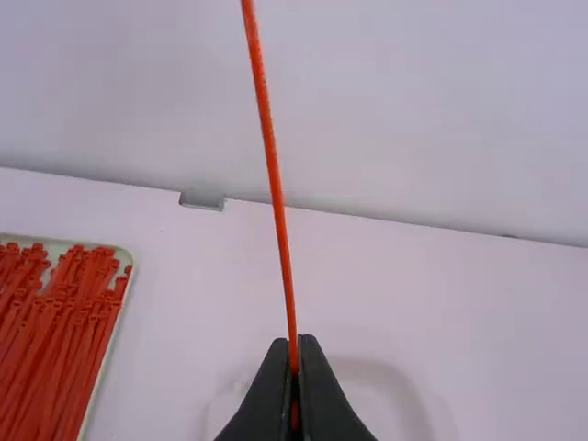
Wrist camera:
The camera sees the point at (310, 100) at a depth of 47.9 cm.
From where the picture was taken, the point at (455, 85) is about 47.7 cm away.
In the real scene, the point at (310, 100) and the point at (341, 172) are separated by 12.7 cm, point to point.
